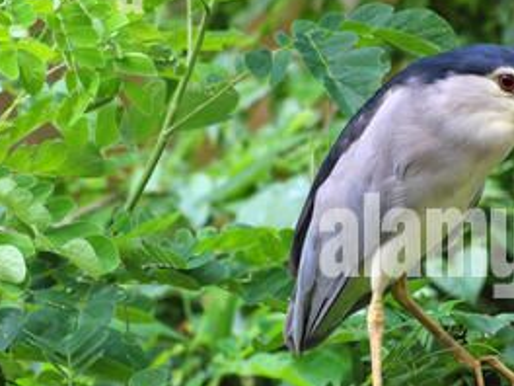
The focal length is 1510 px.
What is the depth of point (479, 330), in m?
1.33
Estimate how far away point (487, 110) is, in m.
1.19
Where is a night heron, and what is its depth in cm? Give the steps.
Pixel: (417, 178)
Edge pixels: (304, 349), (503, 49)
Size in pixels = sqrt((503 - 304)^2 + (349 - 49)^2) = 360 px
Real size: about 29.0 cm
Depth = focal length * real size / size in pixels = 1510 * 29.0 / 360 = 121.6 cm
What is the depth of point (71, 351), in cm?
132.1
